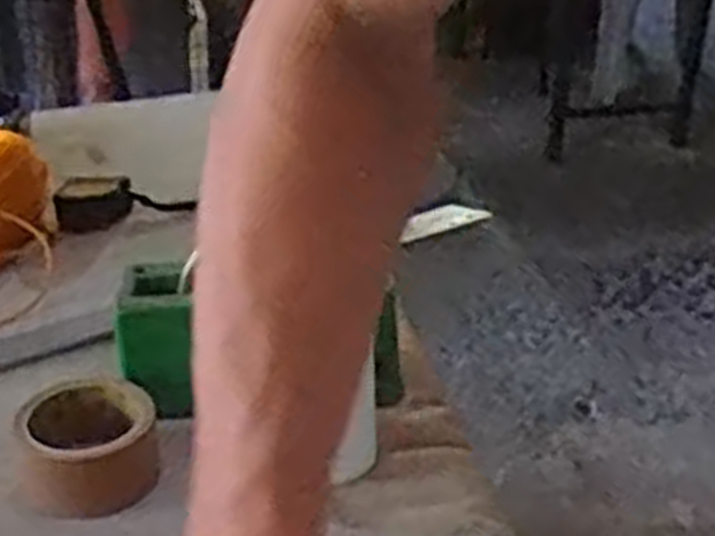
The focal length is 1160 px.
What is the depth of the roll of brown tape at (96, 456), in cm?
78.6
